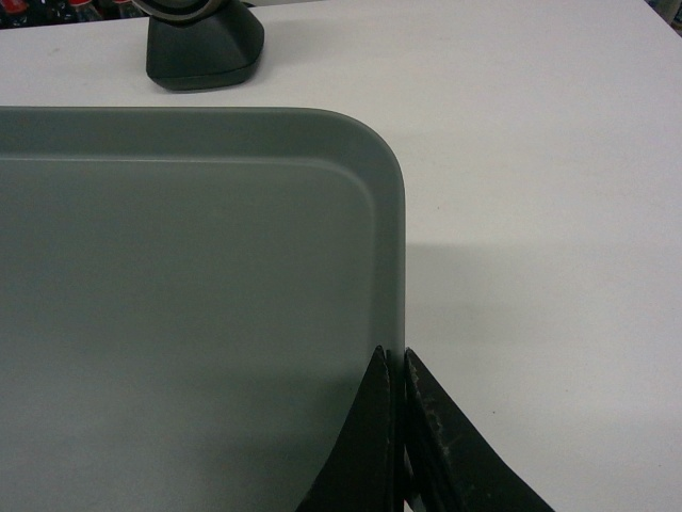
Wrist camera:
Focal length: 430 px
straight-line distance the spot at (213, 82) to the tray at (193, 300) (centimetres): 29.1
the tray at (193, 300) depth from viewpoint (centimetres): 12.2
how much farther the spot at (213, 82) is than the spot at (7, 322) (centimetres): 23.4
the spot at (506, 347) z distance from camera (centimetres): 19.3
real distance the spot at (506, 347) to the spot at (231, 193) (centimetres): 13.6
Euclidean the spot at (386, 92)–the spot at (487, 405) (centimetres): 26.7
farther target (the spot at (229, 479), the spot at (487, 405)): spot at (487, 405)
